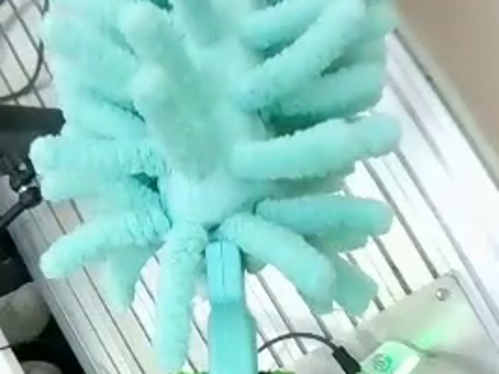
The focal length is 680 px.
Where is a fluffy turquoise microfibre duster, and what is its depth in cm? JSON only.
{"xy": [215, 28], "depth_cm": 11.3}
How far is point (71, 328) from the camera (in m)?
0.759
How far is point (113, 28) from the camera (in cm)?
12.1
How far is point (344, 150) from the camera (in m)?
0.111
